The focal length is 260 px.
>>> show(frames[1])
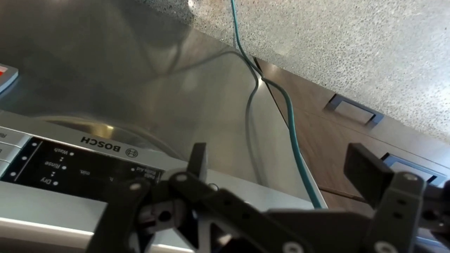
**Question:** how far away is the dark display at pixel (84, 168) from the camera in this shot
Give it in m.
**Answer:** 0.220 m

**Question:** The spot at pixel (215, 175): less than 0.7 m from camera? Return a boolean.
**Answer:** True

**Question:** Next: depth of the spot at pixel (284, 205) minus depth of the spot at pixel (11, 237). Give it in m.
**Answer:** 0.125 m

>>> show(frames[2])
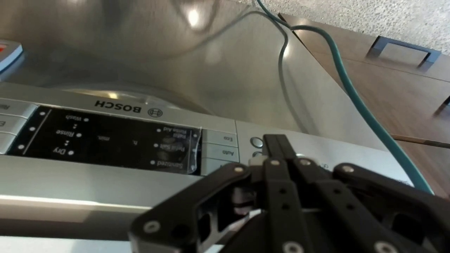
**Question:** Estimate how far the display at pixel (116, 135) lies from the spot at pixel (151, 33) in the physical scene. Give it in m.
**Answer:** 0.267 m

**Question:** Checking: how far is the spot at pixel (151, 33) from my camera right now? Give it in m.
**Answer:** 0.403 m

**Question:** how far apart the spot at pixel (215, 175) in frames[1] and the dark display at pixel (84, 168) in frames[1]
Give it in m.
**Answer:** 0.125 m

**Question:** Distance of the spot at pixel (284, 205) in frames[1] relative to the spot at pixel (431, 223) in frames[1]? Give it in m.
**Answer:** 0.194 m

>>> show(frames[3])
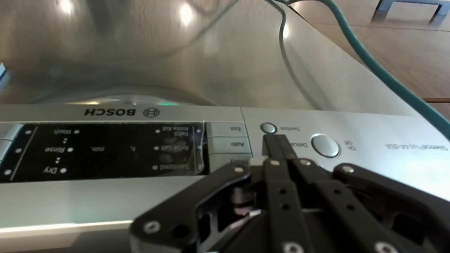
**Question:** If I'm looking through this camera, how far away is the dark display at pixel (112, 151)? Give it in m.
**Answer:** 0.164 m

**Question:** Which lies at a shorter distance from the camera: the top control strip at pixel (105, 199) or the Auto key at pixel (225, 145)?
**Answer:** The top control strip

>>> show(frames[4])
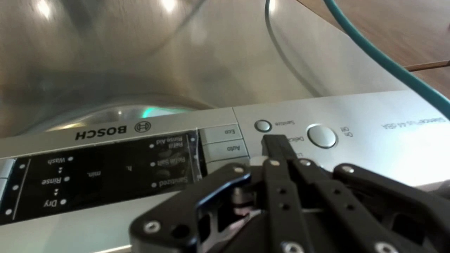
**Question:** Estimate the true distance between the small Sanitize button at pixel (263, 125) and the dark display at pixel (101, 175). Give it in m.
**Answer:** 0.113 m

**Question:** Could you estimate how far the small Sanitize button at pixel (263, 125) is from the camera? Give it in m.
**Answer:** 0.191 m

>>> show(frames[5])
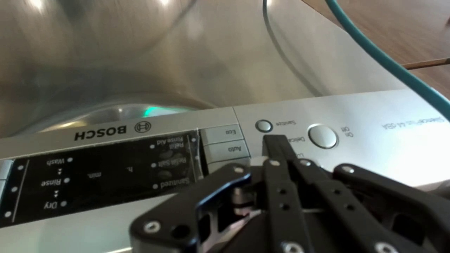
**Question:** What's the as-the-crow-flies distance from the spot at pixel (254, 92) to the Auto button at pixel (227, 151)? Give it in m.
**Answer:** 0.105 m

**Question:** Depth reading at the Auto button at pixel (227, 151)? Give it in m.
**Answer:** 0.175 m

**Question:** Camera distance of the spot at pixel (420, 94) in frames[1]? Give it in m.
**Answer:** 1.079 m

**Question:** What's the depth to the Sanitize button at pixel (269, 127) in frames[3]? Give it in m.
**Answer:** 0.194 m

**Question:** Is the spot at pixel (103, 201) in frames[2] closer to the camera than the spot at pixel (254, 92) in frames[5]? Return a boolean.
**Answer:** True

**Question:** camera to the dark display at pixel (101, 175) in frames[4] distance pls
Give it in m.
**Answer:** 0.162 m

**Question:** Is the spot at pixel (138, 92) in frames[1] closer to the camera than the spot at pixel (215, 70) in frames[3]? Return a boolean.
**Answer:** False

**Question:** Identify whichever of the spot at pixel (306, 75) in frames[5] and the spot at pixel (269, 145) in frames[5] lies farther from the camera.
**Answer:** The spot at pixel (306, 75) in frames[5]

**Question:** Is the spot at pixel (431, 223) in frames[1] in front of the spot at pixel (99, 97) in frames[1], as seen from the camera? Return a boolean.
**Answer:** True

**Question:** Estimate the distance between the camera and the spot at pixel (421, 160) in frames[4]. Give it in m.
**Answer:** 0.179 m

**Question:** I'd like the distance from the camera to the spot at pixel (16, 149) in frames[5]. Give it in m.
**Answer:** 0.171 m

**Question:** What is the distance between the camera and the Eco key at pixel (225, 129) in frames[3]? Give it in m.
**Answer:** 0.187 m

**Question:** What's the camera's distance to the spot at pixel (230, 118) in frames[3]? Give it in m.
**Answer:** 0.197 m

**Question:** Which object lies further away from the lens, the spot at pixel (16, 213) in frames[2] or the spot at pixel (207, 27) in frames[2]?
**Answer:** The spot at pixel (207, 27) in frames[2]

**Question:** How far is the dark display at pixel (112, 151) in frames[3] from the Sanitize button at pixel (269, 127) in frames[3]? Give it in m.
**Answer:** 0.110 m

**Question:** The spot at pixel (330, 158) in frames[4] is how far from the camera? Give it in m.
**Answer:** 0.175 m

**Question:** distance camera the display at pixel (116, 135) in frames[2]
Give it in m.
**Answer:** 0.187 m

